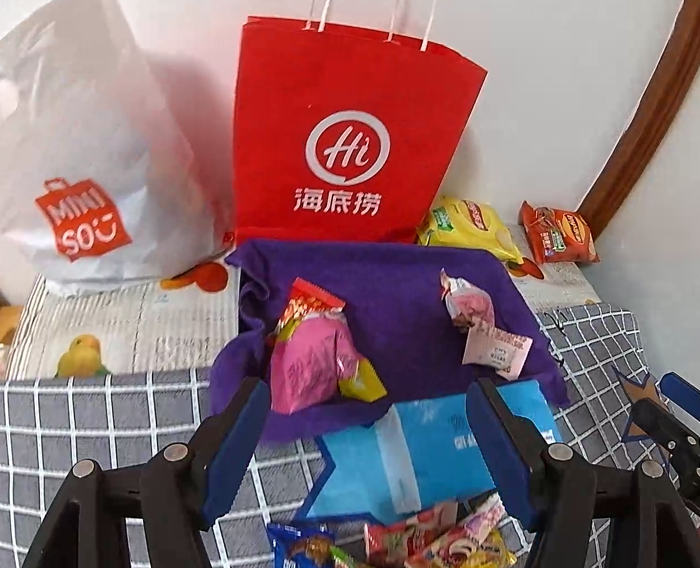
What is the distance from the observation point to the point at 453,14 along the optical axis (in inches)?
12.04

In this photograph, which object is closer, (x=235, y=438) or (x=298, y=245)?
(x=235, y=438)

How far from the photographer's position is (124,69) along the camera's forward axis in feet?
0.62

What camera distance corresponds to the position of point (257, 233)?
1.243 feet

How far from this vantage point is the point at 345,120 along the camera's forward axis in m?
0.30

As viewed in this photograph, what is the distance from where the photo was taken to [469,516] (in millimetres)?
207

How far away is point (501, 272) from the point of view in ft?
1.43

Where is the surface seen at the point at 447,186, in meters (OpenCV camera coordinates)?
(0.155, -0.156, 0.521)

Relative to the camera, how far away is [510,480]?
0.07 metres

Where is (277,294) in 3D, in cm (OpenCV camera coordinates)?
(-7.9, 1.1, 37.3)

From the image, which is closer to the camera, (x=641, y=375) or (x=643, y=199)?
(x=641, y=375)

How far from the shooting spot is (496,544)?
191 millimetres

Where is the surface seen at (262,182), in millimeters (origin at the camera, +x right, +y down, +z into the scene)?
(-90, -103, 335)

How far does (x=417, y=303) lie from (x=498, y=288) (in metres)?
0.12

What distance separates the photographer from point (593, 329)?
444mm

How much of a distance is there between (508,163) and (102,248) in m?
0.58

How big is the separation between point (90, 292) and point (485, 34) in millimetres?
571

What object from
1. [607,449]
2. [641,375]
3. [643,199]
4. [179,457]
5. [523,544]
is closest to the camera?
[179,457]

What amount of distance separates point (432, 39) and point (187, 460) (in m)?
0.45

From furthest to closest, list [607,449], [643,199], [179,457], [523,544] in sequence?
[643,199], [607,449], [523,544], [179,457]

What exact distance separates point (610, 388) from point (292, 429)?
0.42 m

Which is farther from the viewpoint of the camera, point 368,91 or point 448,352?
point 448,352

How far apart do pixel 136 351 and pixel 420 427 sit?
0.898 feet
